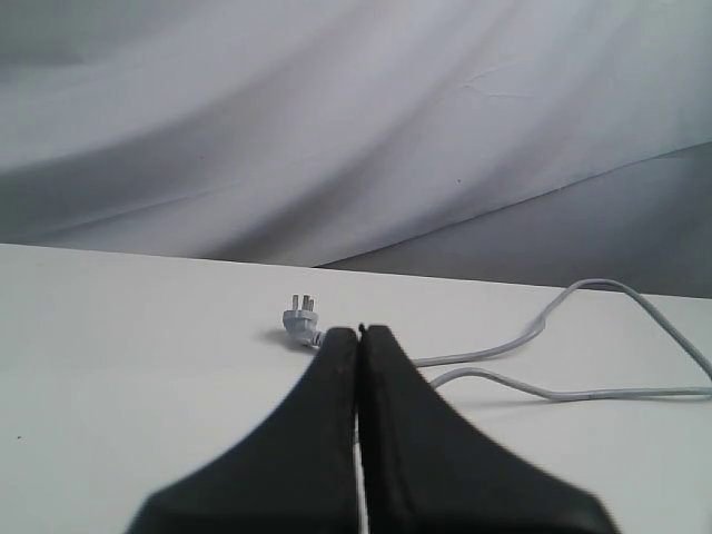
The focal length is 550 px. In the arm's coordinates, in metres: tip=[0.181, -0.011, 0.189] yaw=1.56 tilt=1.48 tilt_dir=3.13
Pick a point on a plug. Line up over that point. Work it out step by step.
Plug: pixel (300, 322)
Going straight down, the gripper lands: below the image
Error right in the image ≈ -0.034 m
Error up in the image ≈ 0.350 m
Image right, in the arm's axes = (cos(yaw), sin(yaw)) = (cos(1.56), sin(1.56)) = (0.011, 1.000)
Image up, in the arm's axes = (-sin(yaw), cos(yaw)) = (-1.000, 0.011)
Move = error right × image right + error up × image up = -0.034 × (0.011, 1.000) + 0.350 × (-1.000, 0.011) = (-0.350, -0.030) m
Goal = tip + move = (0.181, -0.011) + (-0.350, -0.030) = (-0.169, -0.041) m
Distance to move = √((-0.350)² + (-0.030)²) = 0.351 m
Lined up before moving (within 0.02 m)? 0.351 ≥ 0.02, so no
